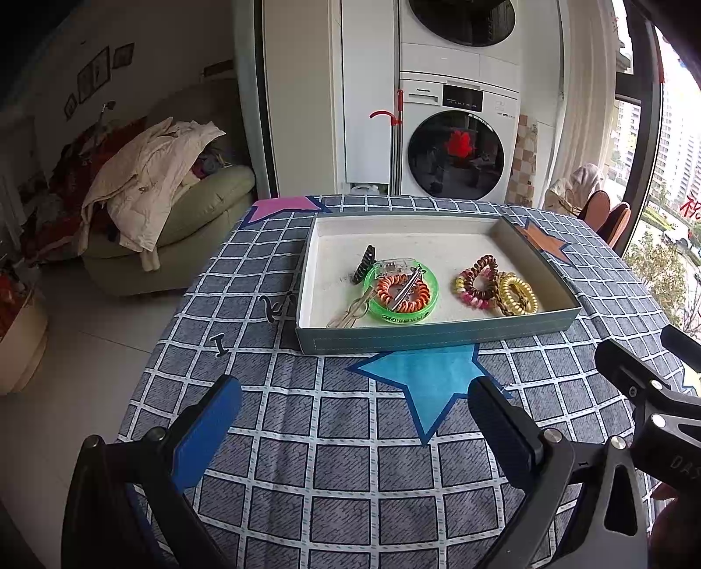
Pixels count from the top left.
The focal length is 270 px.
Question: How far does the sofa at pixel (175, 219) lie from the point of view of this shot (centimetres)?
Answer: Approx. 78.6 cm

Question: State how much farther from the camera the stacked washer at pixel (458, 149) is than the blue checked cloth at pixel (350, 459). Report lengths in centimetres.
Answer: Approx. 92.4 cm

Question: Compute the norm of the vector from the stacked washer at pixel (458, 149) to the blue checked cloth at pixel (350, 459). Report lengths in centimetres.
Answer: Approx. 134.5 cm

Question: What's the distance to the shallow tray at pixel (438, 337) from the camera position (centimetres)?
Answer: Approx. 22.0 cm

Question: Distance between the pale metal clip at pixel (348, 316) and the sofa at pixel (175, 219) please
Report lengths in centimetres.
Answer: Approx. 88.3 cm

